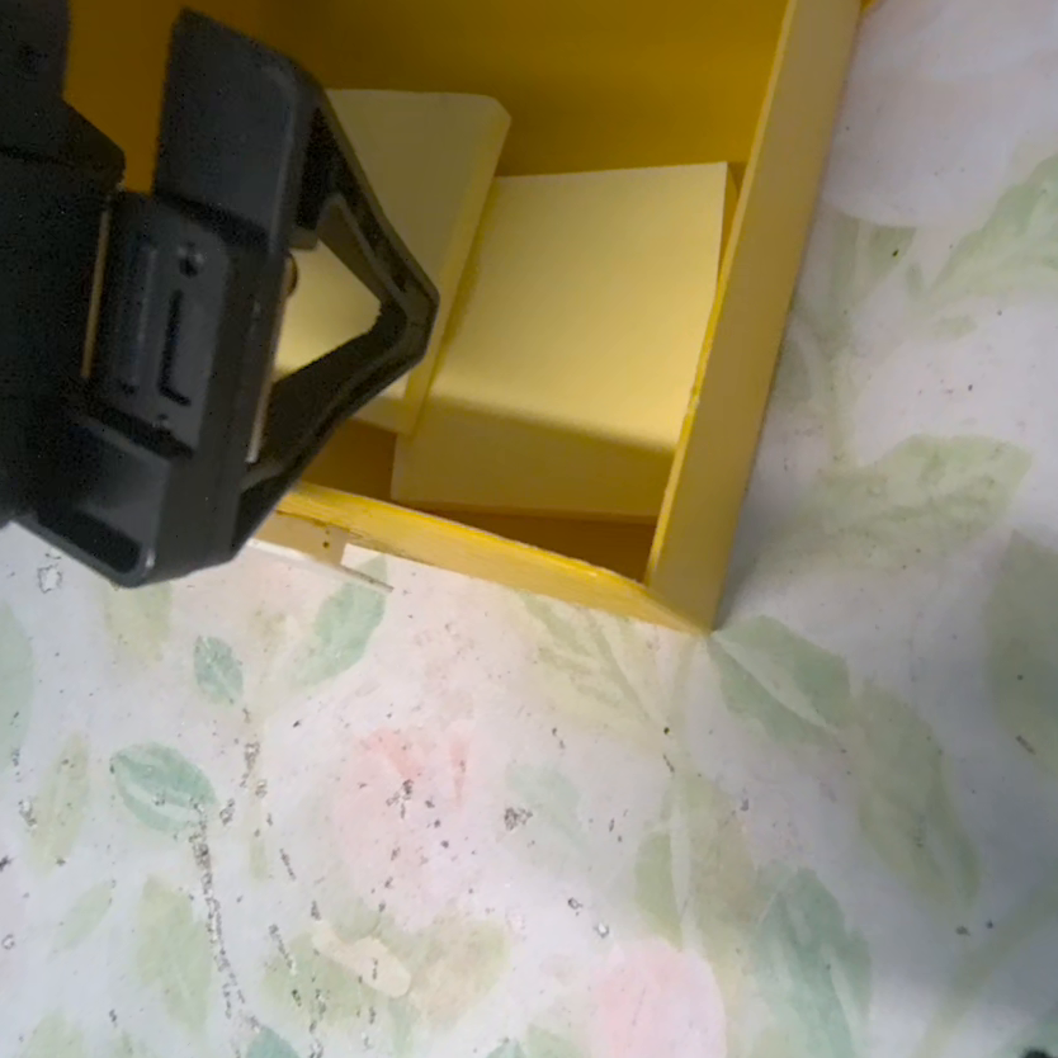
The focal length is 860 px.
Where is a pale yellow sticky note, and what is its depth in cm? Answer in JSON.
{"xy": [563, 385], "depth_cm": 20.1}
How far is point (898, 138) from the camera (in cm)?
20.3
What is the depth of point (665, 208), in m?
0.199
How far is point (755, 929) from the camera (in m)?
0.185
